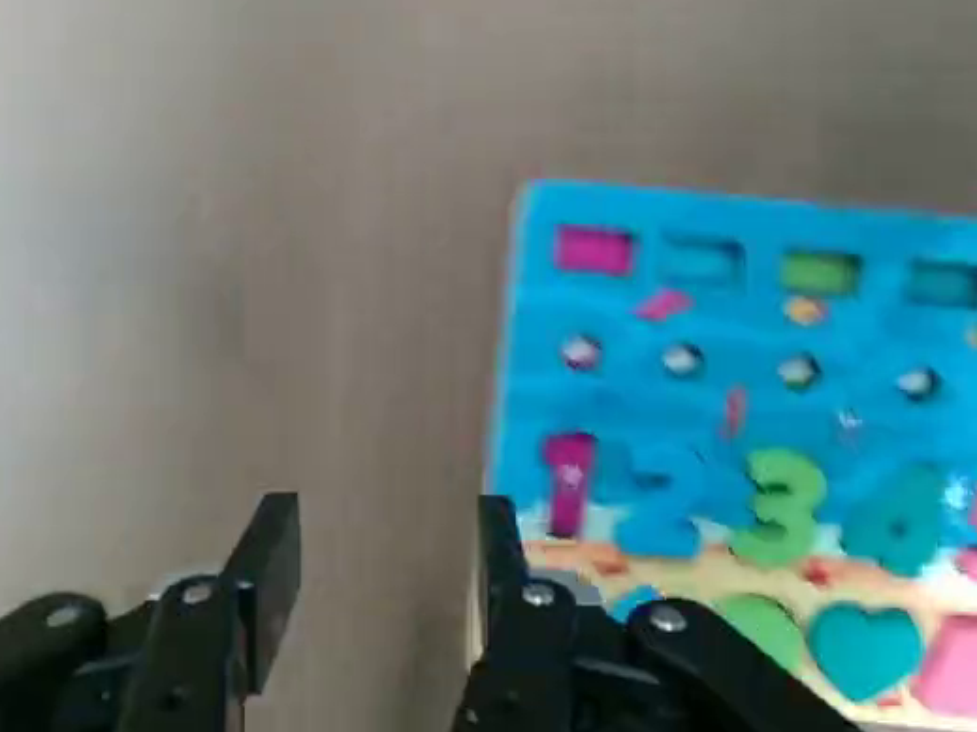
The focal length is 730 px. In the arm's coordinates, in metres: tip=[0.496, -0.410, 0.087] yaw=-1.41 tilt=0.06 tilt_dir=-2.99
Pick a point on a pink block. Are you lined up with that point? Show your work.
Pink block: pixel (582, 247)
Where the gripper would land: (408, 396)
Gap right in the image ~ 0.055 m
Gap up in the image ~ 0.050 m
Image right, in the arm's axes = (cos(yaw), sin(yaw)) = (cos(-1.41), sin(-1.41)) = (0.160, -0.987)
Image up, in the arm's axes = (-sin(yaw), cos(yaw)) = (0.987, 0.160)
Move = gap right * image right + gap up * image up = 0.055 * (0.160, -0.987) + 0.050 * (0.987, 0.160) = (0.058, -0.046) m
Target = tip + move = (0.496, -0.410) + (0.058, -0.046) = (0.554, -0.456) m
Distance to move = sqrt(0.058**2 + (-0.046)**2) = 0.074 m
Lined up (within 0.02 m)? 0.074 >= 0.02, so no
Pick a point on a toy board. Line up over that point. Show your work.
Toy board: pixel (761, 411)
Where the gripper would land: (408, 396)
Gap right in the image ~ 0.114 m
Gap up in the image ~ -0.003 m
Image right, in the arm's axes = (cos(yaw), sin(yaw)) = (cos(-1.41), sin(-1.41)) = (0.160, -0.987)
Image up, in the arm's axes = (-sin(yaw), cos(yaw)) = (0.987, 0.160)
Move = gap right * image right + gap up * image up = 0.114 * (0.160, -0.987) + (-0.003) * (0.987, 0.160) = (0.015, -0.113) m
Target = tip + move = (0.496, -0.410) + (0.015, -0.113) = (0.511, -0.523) m
Distance to move = sqrt(0.015**2 + (-0.113)**2) = 0.114 m
Lined up already (within 0.02 m)? 0.114 >= 0.02, so no
